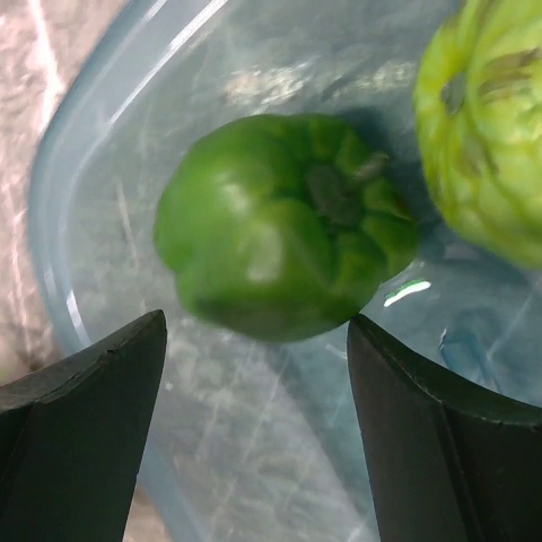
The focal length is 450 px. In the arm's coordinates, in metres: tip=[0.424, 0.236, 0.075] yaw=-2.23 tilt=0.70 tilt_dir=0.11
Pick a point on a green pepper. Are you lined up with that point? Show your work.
Green pepper: pixel (281, 228)
Spot straight below the gripper: (253, 323)
Gap right in the picture ≈ 0.016 m
Gap up in the picture ≈ 0.039 m
Picture right, in the arm's axes = (cos(yaw), sin(yaw)) = (cos(-2.23), sin(-2.23)) = (-0.612, -0.790)
Picture up, in the arm's axes = (-sin(yaw), cos(yaw)) = (0.790, -0.612)
Move = gap right × picture right + gap up × picture up = 0.016 × (-0.612, -0.790) + 0.039 × (0.790, -0.612) = (0.021, -0.037) m
Goal = tip + move = (0.424, 0.236) + (0.021, -0.037) = (0.445, 0.199) m
Distance to move = √(0.021² + (-0.037)²) = 0.043 m
Lined up (within 0.02 m)? 0.043 ≥ 0.02, so no
